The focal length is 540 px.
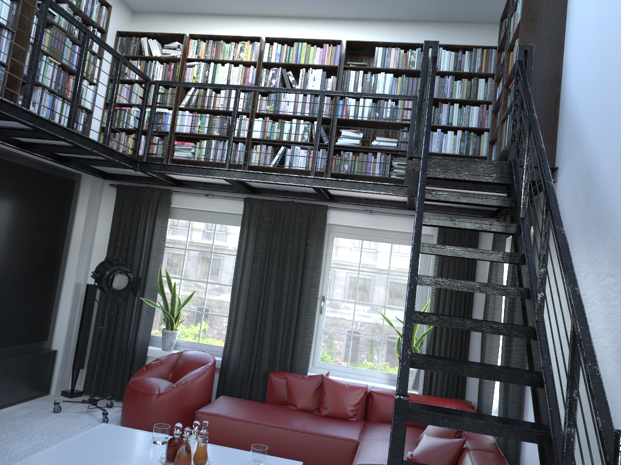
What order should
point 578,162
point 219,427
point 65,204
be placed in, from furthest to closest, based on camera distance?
point 65,204
point 219,427
point 578,162

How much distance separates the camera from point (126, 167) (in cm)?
514

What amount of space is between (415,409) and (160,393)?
11.3 feet

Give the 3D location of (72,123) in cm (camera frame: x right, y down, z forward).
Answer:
(-186, -68, 421)

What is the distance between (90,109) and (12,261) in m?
1.66

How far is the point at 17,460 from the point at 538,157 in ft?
13.6

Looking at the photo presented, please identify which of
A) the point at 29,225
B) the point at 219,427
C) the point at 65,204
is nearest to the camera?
the point at 219,427

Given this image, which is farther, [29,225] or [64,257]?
[64,257]

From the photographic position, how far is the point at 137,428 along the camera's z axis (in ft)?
15.9

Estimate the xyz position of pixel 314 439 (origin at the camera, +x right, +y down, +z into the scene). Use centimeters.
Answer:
(3, 190, 446)

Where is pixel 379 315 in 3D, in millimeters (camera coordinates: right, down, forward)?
(737, 1108, 5706)

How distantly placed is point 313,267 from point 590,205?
329 centimetres

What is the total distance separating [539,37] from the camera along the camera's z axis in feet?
12.0

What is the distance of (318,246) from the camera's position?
18.6 feet

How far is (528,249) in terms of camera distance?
8.98ft

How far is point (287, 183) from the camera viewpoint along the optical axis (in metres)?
4.94

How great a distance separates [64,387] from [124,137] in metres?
2.87

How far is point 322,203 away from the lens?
5.83 meters

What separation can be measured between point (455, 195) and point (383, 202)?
2436 mm

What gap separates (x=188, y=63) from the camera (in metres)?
6.05

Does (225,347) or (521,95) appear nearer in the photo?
(521,95)

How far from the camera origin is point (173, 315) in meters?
5.91
